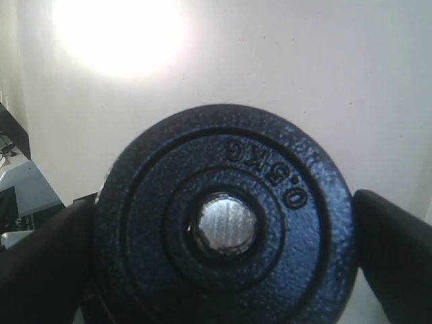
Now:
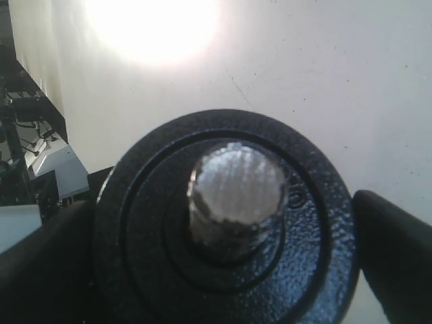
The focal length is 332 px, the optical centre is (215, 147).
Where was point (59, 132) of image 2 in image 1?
[21, 147]
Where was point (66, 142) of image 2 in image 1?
[28, 157]
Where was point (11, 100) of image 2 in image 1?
out of view
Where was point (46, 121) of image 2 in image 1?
[6, 136]
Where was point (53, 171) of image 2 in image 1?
[13, 188]
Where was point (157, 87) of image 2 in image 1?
[131, 106]
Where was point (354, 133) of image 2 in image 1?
hidden
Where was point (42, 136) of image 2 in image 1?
[1, 151]
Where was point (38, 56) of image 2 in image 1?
[0, 69]
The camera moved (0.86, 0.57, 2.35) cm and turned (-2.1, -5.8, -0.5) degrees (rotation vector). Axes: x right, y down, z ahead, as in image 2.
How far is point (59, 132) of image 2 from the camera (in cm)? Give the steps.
Same point in image 1: (21, 147)
Lens distortion: small
With the camera's turn undone = (21, 147) rotated by (2.1, 5.8, 0.5) degrees = (64, 134)
Parallax in x = 64 - 59 = 5 px, too small to triangulate
Depth by eye ≈ 153.9 cm
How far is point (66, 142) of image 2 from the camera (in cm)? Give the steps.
Same point in image 1: (28, 157)
Lens distortion: small
With the camera's turn undone = (28, 157) rotated by (2.1, 5.8, 0.5) degrees = (70, 143)
Parallax in x = 70 - 66 = 4 px, too small to triangulate
Depth by eye ≈ 156.4 cm
